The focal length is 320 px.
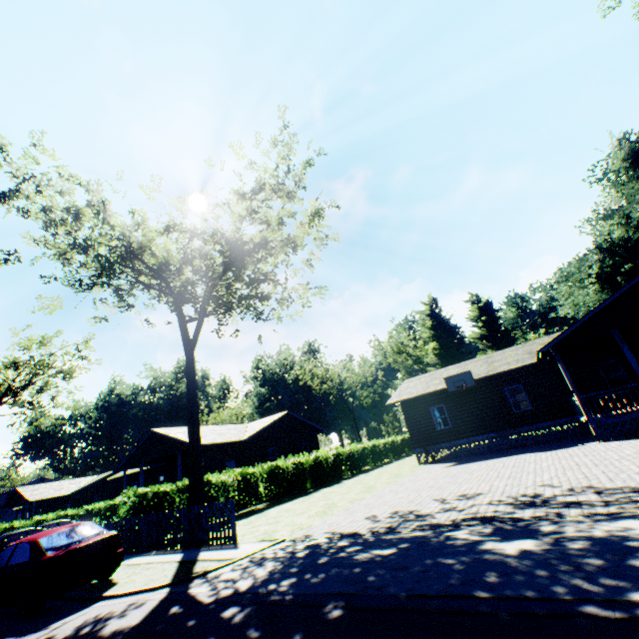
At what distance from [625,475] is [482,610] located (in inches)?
284

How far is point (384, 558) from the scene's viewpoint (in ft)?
18.8

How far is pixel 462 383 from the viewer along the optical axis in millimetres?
20797

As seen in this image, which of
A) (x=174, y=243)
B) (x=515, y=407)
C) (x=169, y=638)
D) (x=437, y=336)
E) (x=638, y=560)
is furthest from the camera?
(x=437, y=336)

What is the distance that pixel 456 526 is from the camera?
689 cm

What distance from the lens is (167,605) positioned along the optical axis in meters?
6.03

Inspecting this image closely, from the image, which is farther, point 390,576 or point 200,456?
point 200,456

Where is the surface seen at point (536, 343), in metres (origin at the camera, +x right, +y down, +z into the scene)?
(15.77, 1.78, 23.20)

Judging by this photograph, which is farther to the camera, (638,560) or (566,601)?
(638,560)

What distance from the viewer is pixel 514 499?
316 inches

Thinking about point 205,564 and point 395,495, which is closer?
point 205,564

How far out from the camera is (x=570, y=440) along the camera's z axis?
56.2 ft

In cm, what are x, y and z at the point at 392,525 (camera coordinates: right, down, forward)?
(188, 527, 816)

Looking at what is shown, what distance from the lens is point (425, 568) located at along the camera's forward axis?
4941 mm

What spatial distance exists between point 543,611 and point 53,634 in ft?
26.7

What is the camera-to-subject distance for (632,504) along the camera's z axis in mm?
5883

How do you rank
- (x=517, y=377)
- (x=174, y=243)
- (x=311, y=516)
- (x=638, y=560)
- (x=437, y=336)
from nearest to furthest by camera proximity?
(x=638, y=560) < (x=311, y=516) < (x=174, y=243) < (x=517, y=377) < (x=437, y=336)

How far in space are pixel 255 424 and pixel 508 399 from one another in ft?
71.8

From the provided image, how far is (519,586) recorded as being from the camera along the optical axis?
3.90 m

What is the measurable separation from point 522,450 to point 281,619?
17732mm

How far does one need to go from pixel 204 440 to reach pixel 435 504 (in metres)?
18.8

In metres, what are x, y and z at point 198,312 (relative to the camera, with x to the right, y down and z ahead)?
(-5.97, -0.37, 15.72)

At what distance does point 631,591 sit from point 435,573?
225cm
